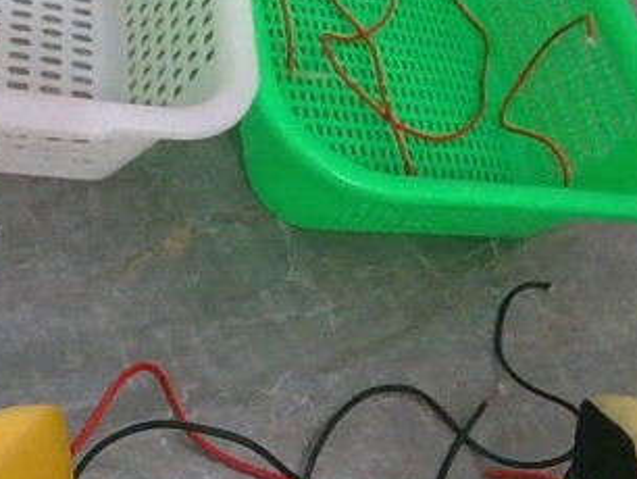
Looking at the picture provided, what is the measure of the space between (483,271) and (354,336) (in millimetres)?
100

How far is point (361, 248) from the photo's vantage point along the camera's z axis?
0.45 metres

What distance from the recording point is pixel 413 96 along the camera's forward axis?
51.6 cm

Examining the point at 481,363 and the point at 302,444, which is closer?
the point at 302,444

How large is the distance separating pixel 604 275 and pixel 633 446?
464 mm

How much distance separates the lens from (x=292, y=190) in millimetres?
395

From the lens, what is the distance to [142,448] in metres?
0.35

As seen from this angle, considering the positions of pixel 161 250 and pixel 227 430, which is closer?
pixel 227 430

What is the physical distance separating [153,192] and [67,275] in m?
0.06

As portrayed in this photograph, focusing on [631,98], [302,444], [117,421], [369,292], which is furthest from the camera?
[631,98]

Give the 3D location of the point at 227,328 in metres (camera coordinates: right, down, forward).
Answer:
(-0.043, 0.041, 0.395)

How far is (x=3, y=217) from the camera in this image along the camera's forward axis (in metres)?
0.37

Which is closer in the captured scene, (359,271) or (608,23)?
(359,271)

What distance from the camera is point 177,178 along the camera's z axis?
421mm

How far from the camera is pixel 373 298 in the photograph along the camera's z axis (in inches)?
17.24

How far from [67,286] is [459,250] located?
22.2cm

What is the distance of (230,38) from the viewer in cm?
33.7

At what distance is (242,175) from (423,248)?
111 mm

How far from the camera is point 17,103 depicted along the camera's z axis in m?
0.28

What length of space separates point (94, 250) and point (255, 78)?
0.388 ft

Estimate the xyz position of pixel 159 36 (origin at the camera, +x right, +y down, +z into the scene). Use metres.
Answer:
(-0.078, -0.100, 0.393)

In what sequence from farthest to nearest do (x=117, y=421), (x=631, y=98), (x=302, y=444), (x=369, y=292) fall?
1. (x=631, y=98)
2. (x=369, y=292)
3. (x=302, y=444)
4. (x=117, y=421)

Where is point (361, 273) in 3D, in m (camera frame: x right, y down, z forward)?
(0.022, 0.017, 0.442)
